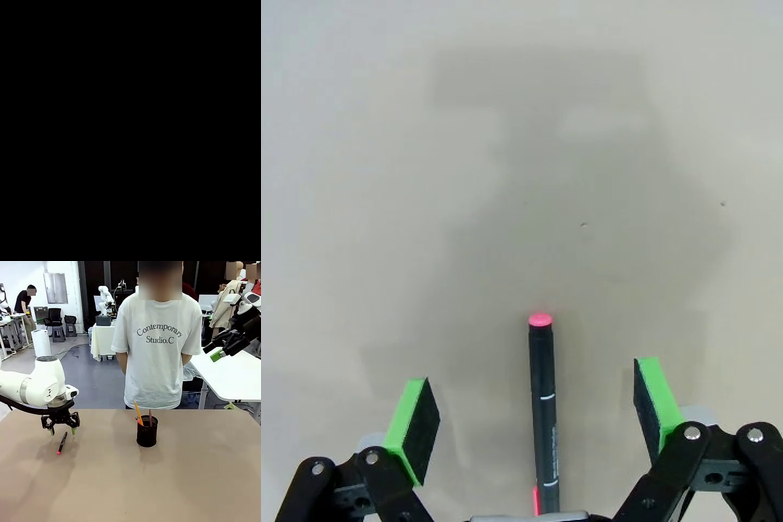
How far off is the pen at (544,418) from the point at (691,317)? In inches, please. Leave out the unit.

3.0

How far off is the point at (433,138) from the point at (722,383)? In inches, please. Leave out the unit.

6.5

How far off is the point at (312,321) from the point at (365,396)? In inches, please. Leave out the unit.

1.7

How far off is the point at (545,211) from the point at (379,140)? In inches, please. Leave out the unit.

2.7

Camera-to-pen at (544,418) range? In inches, please. Leave out the unit.

6.3

